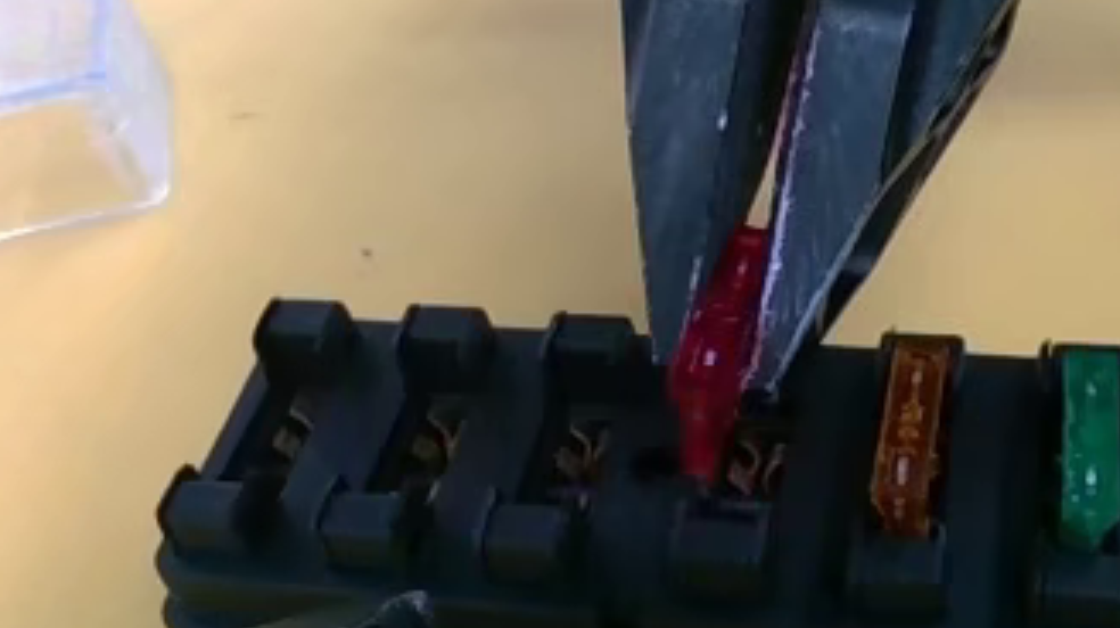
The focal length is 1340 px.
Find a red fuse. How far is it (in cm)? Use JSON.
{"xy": [711, 360], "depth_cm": 12.2}
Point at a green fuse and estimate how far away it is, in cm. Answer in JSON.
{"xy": [1090, 459], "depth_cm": 11.8}
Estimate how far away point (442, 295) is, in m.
0.18
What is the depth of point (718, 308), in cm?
12.2
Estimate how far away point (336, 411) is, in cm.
14.0
